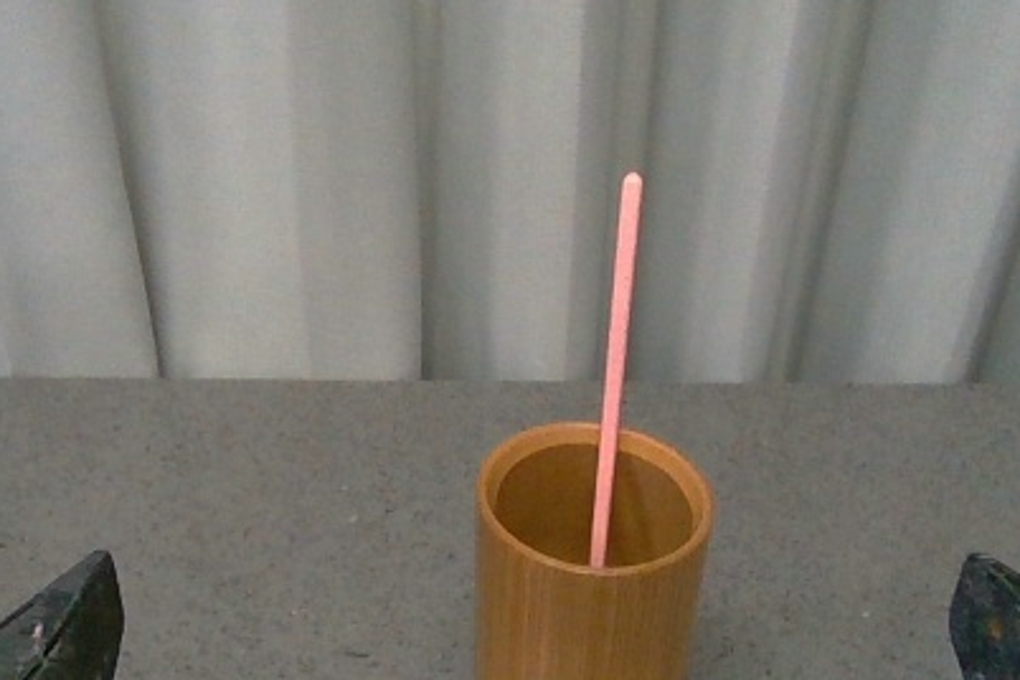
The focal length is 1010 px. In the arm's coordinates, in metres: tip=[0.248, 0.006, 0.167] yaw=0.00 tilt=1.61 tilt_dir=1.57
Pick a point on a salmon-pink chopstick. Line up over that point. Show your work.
Salmon-pink chopstick: pixel (617, 315)
Spot straight below the gripper: below the picture
Offset right in the picture ≈ 0.057 m
Offset up in the picture ≈ 0.262 m
Picture right, in the arm's axes = (cos(yaw), sin(yaw)) = (cos(0.00), sin(0.00)) = (1.000, 0.000)
Picture up, in the arm's axes = (-sin(yaw), cos(yaw)) = (0.000, 1.000)
Move = offset right × picture right + offset up × picture up = 0.057 × (1.000, 0.000) + 0.262 × (0.000, 1.000) = (0.057, 0.262) m
New position = tip + move = (0.248, 0.006) + (0.057, 0.262) = (0.305, 0.268) m
Length of the move = √(0.057² + 0.262²) = 0.268 m
Lined up before moving (within 0.02 m)? 0.268 ≥ 0.02, so no
